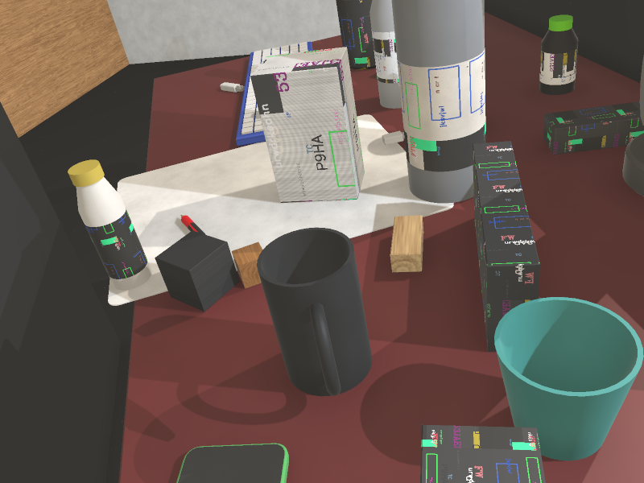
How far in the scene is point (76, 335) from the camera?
129.4 cm

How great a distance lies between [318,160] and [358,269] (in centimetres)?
15.3

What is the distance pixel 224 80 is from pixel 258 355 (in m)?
0.78

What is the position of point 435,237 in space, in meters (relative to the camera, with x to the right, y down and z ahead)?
(0.117, -0.004, 0.605)

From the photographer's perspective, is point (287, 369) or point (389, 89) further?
point (389, 89)

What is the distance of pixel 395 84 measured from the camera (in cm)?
87.5

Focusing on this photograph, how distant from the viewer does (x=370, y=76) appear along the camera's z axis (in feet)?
3.38

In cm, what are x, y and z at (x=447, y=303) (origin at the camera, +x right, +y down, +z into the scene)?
(11.1, 5.5, 52.1)

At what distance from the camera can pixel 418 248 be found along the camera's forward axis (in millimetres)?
558

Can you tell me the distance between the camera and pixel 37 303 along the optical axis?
1134mm

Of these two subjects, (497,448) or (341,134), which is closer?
(497,448)

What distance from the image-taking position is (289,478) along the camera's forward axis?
404 mm

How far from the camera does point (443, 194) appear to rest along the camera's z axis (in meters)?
0.65

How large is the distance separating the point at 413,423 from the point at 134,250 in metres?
0.34

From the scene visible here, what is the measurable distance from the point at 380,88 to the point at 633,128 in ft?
1.19

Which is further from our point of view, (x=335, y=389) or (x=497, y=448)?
(x=335, y=389)

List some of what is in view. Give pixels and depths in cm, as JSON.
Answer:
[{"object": "bottle", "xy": [109, 226], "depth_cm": 57.7}, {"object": "box", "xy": [502, 235], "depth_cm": 44.5}, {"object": "block", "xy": [198, 270], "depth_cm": 54.7}]

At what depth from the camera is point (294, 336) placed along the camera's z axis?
428 millimetres
